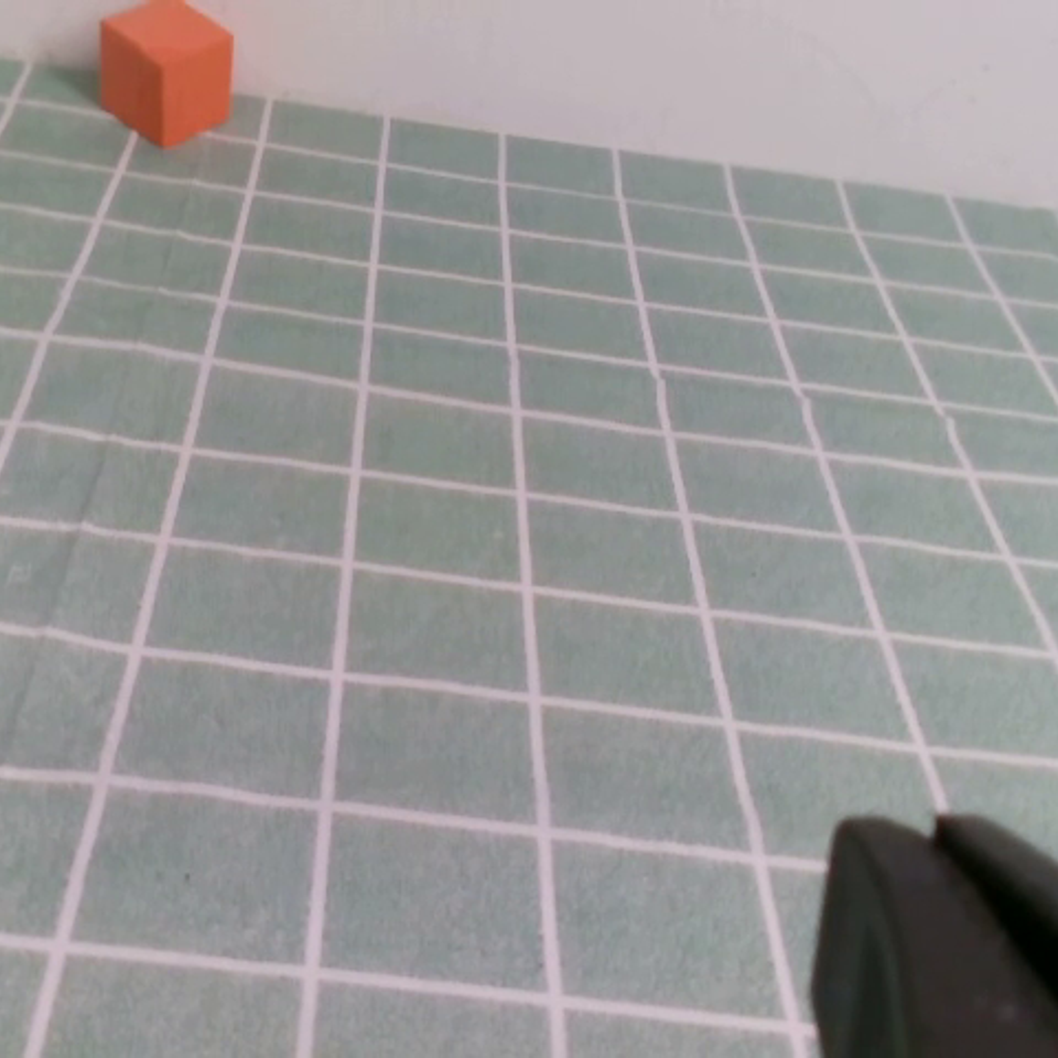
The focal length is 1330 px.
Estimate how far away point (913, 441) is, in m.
0.445
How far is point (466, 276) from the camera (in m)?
0.477
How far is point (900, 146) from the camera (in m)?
0.576
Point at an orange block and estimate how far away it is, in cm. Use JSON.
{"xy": [170, 67], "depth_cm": 49.8}
